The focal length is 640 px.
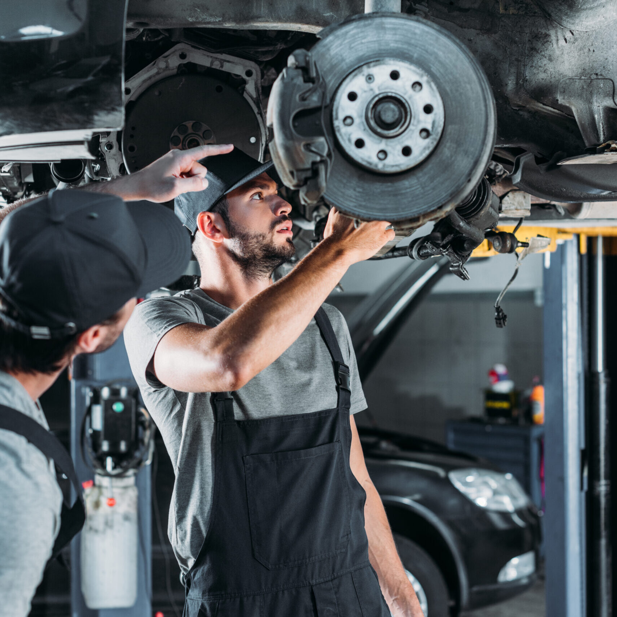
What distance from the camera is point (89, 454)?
253cm

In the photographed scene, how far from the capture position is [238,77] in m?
1.62

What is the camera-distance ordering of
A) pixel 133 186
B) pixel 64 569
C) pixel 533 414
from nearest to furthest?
1. pixel 133 186
2. pixel 64 569
3. pixel 533 414

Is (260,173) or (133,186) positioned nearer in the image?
(133,186)

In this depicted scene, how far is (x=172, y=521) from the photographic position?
127 centimetres

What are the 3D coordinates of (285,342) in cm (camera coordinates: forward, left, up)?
(106, 4, -6)

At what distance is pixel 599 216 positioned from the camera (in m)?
2.05

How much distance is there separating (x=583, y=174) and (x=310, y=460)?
97cm

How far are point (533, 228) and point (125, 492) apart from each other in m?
1.93

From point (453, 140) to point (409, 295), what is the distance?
252 centimetres

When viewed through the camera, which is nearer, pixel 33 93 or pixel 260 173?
pixel 33 93

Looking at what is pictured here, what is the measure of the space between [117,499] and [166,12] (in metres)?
1.93

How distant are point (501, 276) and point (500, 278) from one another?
0.08 feet

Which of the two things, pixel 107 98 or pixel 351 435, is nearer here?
pixel 107 98

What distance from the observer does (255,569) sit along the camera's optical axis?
4.01 ft

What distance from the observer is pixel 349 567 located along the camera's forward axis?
4.27ft

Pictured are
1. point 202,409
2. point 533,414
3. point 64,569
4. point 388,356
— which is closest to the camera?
point 202,409

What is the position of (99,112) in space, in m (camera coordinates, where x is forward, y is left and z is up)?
(1.13, 0.37, 0.35)

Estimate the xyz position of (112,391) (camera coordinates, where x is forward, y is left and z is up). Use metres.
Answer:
(2.50, 0.77, -0.33)

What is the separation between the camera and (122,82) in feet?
3.68

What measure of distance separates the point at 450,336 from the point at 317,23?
20.8ft

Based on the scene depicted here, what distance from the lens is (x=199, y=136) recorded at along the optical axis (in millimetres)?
1581

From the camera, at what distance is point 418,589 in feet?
9.57
